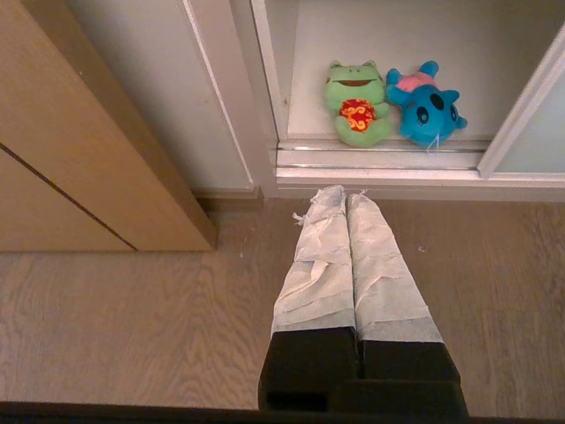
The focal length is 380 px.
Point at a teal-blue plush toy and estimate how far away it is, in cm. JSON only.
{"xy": [426, 109], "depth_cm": 69.1}
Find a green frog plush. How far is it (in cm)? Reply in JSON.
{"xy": [357, 105], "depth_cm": 72.8}
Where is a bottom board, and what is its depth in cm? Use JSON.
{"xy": [400, 42], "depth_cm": 88.9}
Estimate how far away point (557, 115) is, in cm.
57.9
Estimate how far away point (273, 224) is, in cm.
80.2
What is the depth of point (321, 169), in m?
0.768
